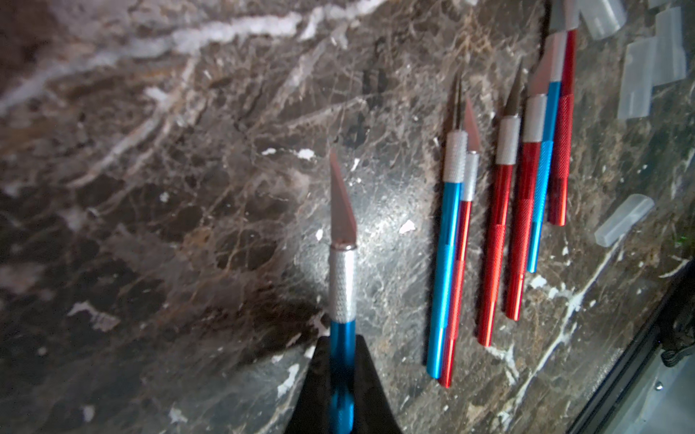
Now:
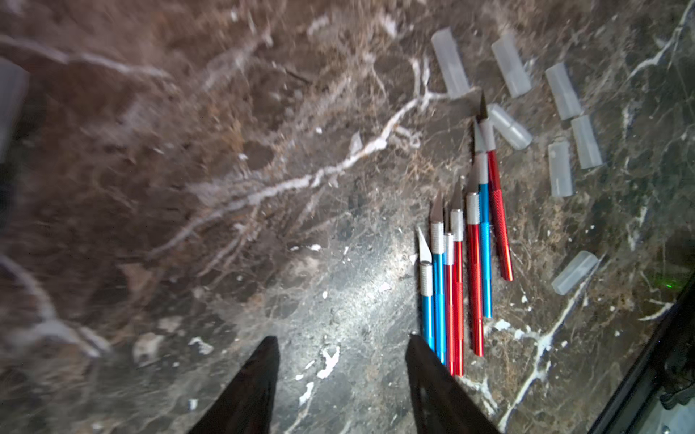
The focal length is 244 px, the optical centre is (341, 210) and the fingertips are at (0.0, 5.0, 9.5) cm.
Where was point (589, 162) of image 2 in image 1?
[670, 74]
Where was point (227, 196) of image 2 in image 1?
[126, 25]
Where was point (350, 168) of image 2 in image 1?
[370, 17]
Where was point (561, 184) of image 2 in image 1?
[637, 98]
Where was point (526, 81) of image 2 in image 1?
out of view
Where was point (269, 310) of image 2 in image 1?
[224, 257]
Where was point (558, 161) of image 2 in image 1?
[637, 68]
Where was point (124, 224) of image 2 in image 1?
out of view
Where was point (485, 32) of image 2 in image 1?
out of view
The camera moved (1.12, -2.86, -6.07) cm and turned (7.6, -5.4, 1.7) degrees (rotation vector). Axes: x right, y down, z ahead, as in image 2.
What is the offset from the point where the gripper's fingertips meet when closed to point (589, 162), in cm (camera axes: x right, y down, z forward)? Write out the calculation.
In image 1: (670, 74)
Lens distortion: small
Without the rotation = (670, 74) rotated by (-7.6, 5.4, -1.7) degrees = (712, 88)
Parallax in x = 712 - 589 = 123 px
Pixels from centre = 712 - 341 = 371 px
Depth = (focal length · move right - pixels from centre · move ahead) / parallax = (244 · 1.12 - 371 · (-6.07)) / 123 = (273.28 - (-2251.97)) / 123 = 2525.25 / 123 = 20.5 cm
Right of the camera ≈ 21.0 cm
Down from the camera ≈ -3.8 cm
Offset = (right, down, depth) - fingertips = (21.0, -3.8, 20.5) - (0.0, 5.0, 9.5) = (21.0, -8.8, 11.0) cm
Between the fingers? no
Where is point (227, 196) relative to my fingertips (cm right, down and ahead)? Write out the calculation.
In image 1: (126, 25)
Lens distortion: small
Without the rotation = (126, 25) rotated by (-7.6, 5.4, -1.7) degrees = (174, 87)
Parallax in y = 87 - 196 = -109 px
Pixels from centre = 87 - 210 = -123 px
Depth = (focal length · move down - pixels from centre · move ahead) / parallax = (244 · (-2.86) - (-123) · (-6.07)) / (-109) = (-697.84 - 746.61) / (-109) = -1444.45 / (-109) = 13.3 cm
Right of the camera = (x - centre x) · depth / focal length = (227 - 341) · 13.3 / 244 = -6.2 cm
Down from the camera = (y - centre y) · depth / focal length = (196 - 210) · 13.3 / 244 = -0.8 cm
Offset = (right, down, depth) - fingertips = (-6.2, -0.8, 13.3) - (0.0, 5.0, 9.5) = (-6.2, -5.8, 3.8) cm
Between the fingers? no
